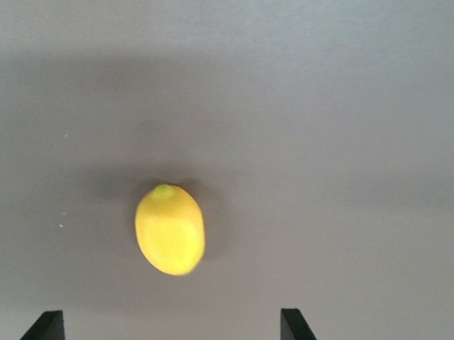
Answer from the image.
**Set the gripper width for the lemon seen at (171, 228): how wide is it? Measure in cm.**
roughly 6.3 centimeters

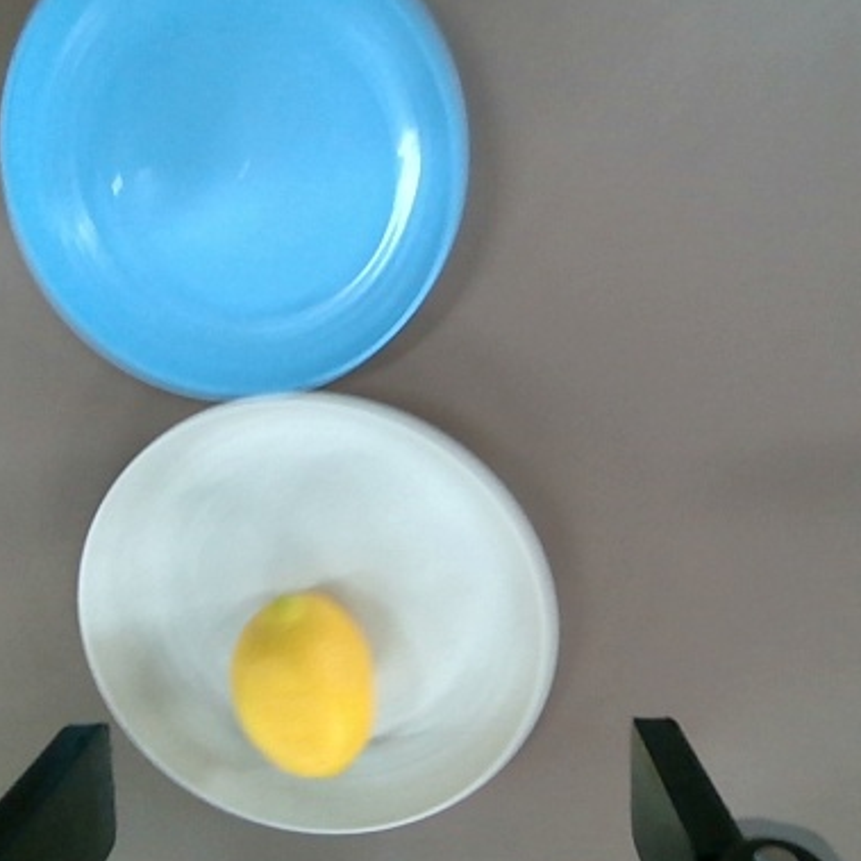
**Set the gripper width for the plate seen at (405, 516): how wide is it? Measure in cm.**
roughly 22.4 centimeters

